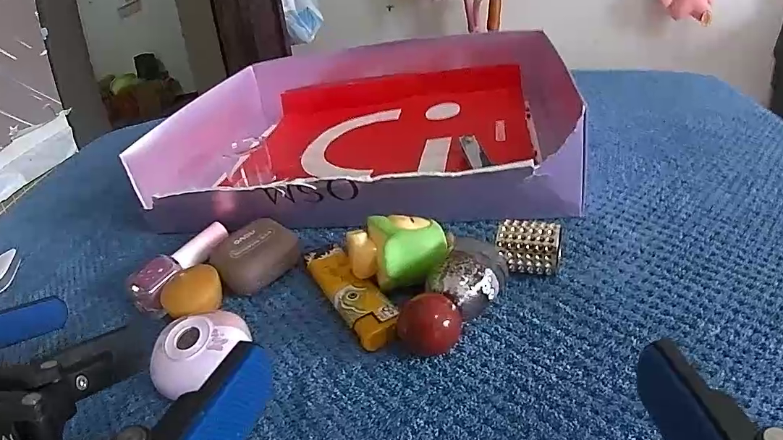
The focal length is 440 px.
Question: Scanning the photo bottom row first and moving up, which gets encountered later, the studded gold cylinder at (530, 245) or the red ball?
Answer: the studded gold cylinder

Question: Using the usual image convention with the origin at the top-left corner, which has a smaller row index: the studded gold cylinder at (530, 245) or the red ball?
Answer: the studded gold cylinder

